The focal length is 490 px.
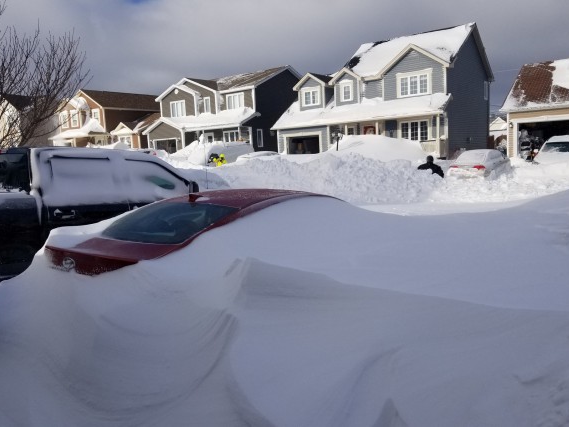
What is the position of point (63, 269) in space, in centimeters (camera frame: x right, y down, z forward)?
(-147, 37, 323)

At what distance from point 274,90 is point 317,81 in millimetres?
6539

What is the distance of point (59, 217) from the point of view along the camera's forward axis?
549cm

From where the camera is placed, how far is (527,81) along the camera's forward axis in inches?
1185

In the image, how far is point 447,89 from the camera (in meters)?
28.2

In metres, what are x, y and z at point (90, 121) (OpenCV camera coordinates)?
(-18.31, -8.68, 45.84)

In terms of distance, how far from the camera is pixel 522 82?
30.2m

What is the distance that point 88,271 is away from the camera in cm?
307

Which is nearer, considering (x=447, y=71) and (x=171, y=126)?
(x=447, y=71)

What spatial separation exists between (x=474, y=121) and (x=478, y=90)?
2.40 metres

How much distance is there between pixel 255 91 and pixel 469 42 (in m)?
15.0

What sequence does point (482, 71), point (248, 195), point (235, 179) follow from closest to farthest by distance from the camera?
1. point (248, 195)
2. point (235, 179)
3. point (482, 71)

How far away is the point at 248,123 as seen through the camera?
120 ft

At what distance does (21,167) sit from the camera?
5.83 meters

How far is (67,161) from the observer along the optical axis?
5.96 m

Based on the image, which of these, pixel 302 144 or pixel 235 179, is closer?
pixel 235 179

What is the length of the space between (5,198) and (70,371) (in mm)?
3264

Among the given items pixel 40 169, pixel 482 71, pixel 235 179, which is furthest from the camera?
pixel 482 71

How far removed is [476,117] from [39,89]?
28.3m

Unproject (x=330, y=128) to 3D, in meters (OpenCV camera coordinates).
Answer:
(2.98, -5.52, 31.76)

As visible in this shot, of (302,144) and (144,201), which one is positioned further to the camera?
(302,144)

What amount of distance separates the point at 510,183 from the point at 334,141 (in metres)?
18.1

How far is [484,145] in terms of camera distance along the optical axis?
3345cm
